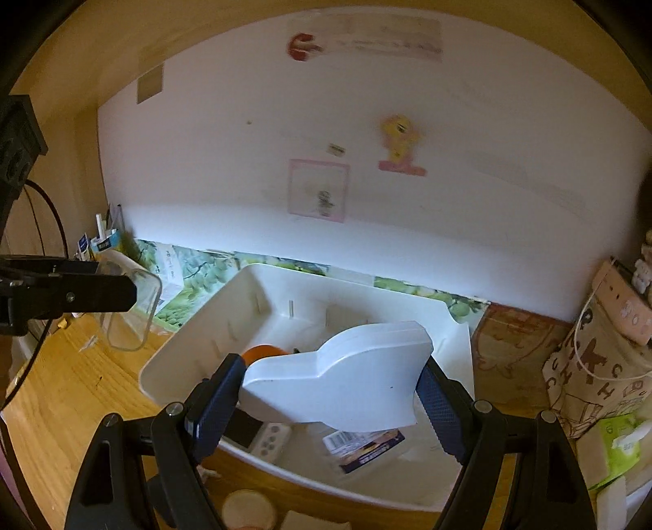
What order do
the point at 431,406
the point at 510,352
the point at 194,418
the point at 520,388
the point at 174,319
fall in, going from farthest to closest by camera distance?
the point at 174,319 → the point at 510,352 → the point at 520,388 → the point at 431,406 → the point at 194,418

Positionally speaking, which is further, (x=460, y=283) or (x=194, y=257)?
(x=194, y=257)

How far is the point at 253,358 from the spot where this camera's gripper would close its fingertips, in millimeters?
174

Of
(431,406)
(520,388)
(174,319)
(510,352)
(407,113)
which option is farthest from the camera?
(174,319)

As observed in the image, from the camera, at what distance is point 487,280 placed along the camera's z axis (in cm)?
26.9

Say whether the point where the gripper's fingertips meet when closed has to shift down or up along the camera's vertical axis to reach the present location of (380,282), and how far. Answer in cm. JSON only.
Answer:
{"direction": "up", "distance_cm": 4.4}

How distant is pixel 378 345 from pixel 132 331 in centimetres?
12.5

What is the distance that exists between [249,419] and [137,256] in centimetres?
49.2

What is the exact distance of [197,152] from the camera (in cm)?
28.8

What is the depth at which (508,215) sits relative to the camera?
22.0 centimetres

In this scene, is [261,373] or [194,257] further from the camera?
[194,257]

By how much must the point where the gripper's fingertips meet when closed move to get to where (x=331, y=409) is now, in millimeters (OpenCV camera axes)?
(-1, 17, -27)

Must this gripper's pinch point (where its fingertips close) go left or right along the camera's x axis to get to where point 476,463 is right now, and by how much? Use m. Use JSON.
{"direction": "right", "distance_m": 0.036}

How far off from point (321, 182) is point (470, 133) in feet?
0.577

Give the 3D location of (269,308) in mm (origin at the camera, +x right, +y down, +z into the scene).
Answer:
(-97, 34, 396)

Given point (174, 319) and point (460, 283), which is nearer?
point (460, 283)

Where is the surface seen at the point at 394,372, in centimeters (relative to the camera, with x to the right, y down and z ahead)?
(2.6, 3.5, 9.7)

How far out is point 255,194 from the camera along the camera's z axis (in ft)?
0.991

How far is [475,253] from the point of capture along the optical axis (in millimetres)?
258

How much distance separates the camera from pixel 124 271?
108mm

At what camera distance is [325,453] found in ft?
0.678

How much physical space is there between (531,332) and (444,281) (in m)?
0.174

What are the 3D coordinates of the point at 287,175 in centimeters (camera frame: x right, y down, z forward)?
(-5.2, -13.4, 27.7)

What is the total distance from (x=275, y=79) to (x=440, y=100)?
0.598 feet

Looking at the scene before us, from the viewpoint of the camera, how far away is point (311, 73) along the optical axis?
199 mm

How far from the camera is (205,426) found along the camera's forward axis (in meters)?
0.065

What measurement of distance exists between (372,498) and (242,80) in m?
0.431
